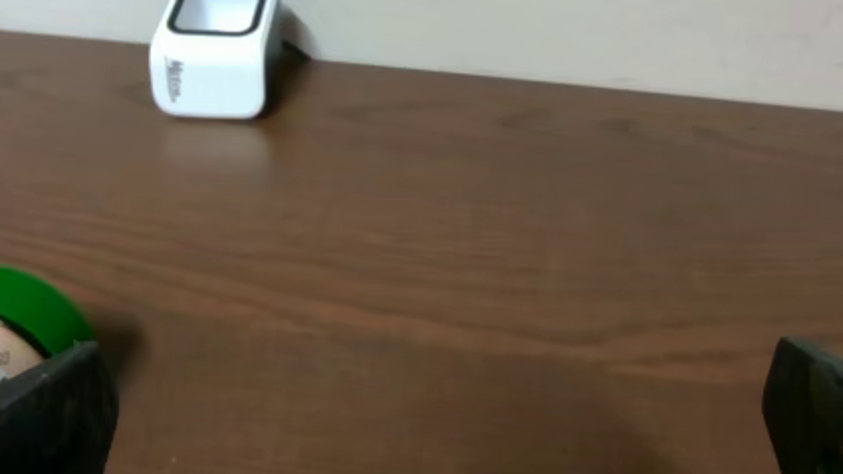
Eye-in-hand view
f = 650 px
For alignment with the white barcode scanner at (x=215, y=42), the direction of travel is left.
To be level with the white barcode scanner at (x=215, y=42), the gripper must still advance 40.4 cm.
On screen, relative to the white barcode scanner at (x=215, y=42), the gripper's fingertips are lower.
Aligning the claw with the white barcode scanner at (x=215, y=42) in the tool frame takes 16.6 cm left and 4.5 cm down.
